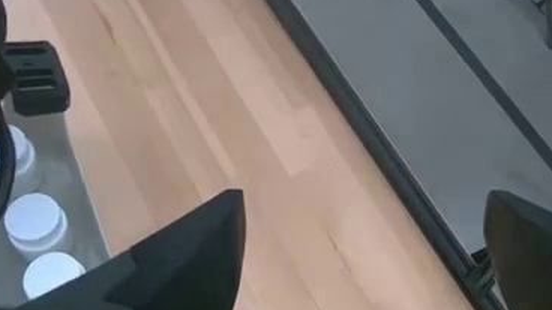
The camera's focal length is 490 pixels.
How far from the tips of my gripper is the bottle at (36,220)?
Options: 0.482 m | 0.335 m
0.335 m
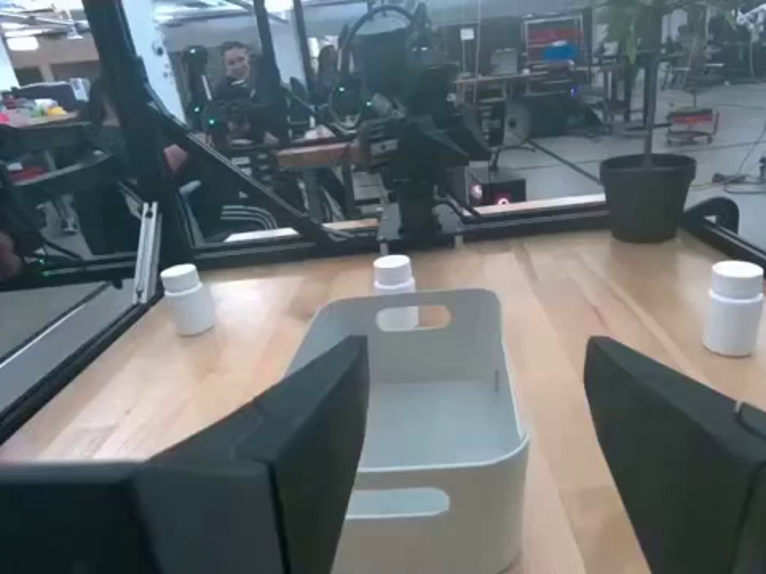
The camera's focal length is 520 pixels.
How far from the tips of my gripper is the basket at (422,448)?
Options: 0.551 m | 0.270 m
0.270 m
